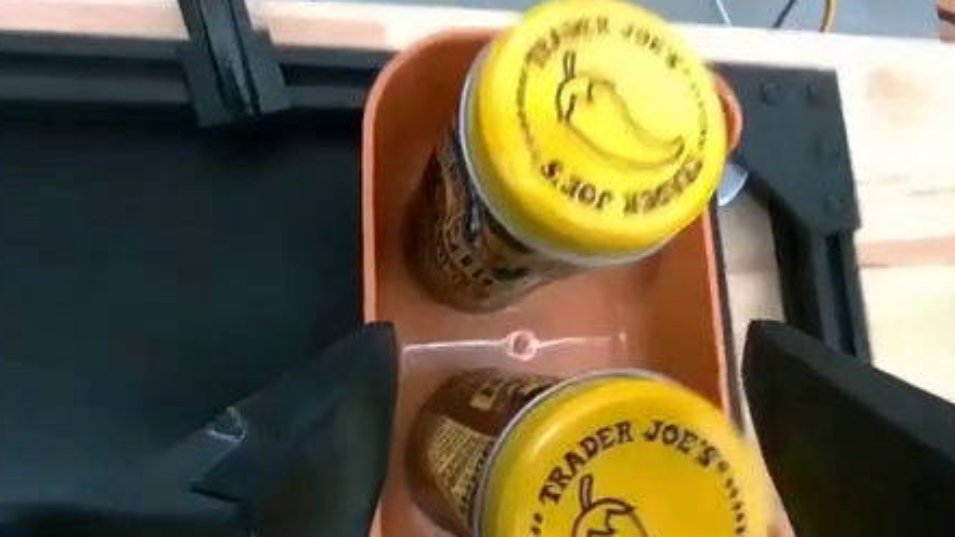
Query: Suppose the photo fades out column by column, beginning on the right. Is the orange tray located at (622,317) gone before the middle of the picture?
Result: yes
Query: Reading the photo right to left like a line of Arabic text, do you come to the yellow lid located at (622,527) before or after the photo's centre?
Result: before
